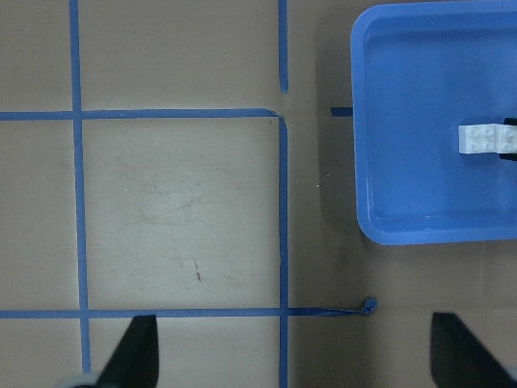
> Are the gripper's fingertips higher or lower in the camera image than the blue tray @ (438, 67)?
lower
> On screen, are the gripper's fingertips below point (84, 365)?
no
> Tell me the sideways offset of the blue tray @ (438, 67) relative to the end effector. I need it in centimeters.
right by 19.0
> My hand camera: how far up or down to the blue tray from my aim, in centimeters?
up by 12.2
